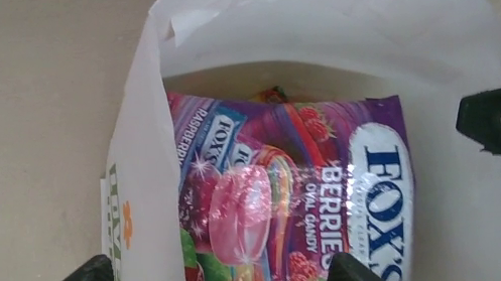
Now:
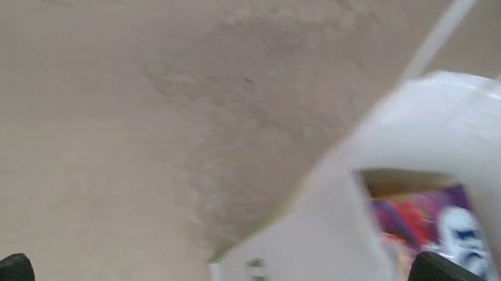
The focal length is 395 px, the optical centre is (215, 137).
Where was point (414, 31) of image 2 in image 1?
hidden
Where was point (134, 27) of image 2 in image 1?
[121, 4]
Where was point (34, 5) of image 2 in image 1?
out of view
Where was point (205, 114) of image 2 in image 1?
hidden
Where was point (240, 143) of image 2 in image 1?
hidden
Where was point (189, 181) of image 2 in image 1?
hidden
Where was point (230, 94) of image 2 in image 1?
hidden
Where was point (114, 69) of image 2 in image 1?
[99, 63]
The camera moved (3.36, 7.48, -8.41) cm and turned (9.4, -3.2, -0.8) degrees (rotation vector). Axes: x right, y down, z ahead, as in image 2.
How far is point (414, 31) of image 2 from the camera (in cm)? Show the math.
In image 1: hidden, so can't triangulate
Depth by eye ~ 62.6 cm
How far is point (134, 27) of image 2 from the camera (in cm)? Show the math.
In image 1: (121, 4)
Lens distortion: small
Without the rotation = (121, 4) rotated by (-9.4, 3.2, 0.8) degrees = (149, 73)
Disparity in y = 73 - 27 = 46 px
Pixels from centre = 73 - 137 = -64 px
Depth = (focal length * move down - pixels from centre * move ahead) / disparity = (395 * 7.48 - (-64) * (-8.41)) / 46 = (2954.6 - 538.24) / 46 = 2416.36 / 46 = 52.5 cm
